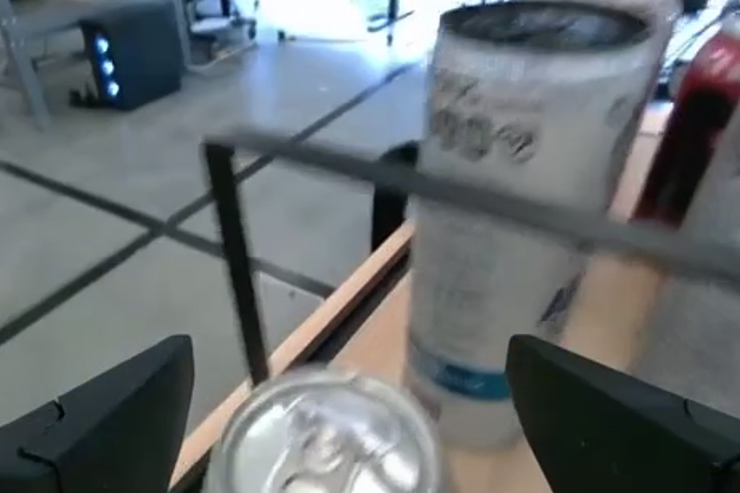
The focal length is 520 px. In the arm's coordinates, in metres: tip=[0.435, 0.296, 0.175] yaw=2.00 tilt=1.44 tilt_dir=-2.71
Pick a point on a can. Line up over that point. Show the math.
Can: pixel (323, 466)
Going straight down, the gripper lands at: (353, 454)
Gap right in the image ≈ -0.007 m
Gap up in the image ≈ -0.001 m
Image right, in the arm's axes = (cos(yaw), sin(yaw)) = (cos(2.00), sin(2.00)) = (-0.416, 0.909)
Image up, in the arm's axes = (-sin(yaw), cos(yaw)) = (-0.909, -0.416)
Move = gap right · image right + gap up · image up = -0.007 · (-0.416, 0.909) + (-0.001) · (-0.909, -0.416) = (0.004, -0.006) m
Target = tip + move = (0.435, 0.296) + (0.004, -0.006) = (0.439, 0.290) m
Distance to move = √(0.004² + (-0.006)²) = 0.007 m
Lined up already (within 0.02 m)? 0.007 < 0.02, so yes
